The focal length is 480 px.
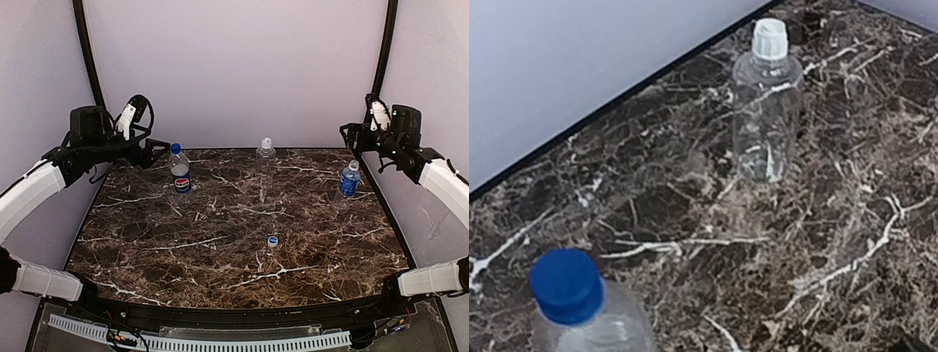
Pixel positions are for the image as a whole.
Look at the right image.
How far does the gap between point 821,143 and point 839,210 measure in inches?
4.01

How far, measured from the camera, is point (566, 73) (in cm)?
58.0

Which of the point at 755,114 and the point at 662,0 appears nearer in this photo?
the point at 755,114

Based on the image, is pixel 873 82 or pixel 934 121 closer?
pixel 934 121

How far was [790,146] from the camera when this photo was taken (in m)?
0.510

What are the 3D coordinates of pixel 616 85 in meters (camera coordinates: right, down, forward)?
(-0.122, -0.126, 0.657)

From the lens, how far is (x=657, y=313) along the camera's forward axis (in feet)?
1.426

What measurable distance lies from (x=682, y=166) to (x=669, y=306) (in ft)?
0.578

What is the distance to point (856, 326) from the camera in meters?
0.418

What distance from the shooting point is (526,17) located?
0.494m

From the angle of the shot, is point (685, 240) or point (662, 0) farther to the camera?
point (662, 0)

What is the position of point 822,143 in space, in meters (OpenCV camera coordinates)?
(0.145, -0.038, 0.575)

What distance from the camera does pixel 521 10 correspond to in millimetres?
485

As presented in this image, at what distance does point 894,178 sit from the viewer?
0.533 meters

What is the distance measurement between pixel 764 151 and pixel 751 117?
0.050 metres

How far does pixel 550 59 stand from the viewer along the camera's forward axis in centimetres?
54.9

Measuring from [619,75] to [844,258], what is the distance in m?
0.386

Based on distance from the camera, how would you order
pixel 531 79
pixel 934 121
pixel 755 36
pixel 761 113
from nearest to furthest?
pixel 755 36 < pixel 761 113 < pixel 531 79 < pixel 934 121

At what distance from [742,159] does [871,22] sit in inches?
16.56

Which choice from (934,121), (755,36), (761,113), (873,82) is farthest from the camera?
(873,82)

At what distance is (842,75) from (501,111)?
1.517 ft

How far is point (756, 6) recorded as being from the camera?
821 mm

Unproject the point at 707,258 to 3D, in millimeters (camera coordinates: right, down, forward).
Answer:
(5, 81, 475)
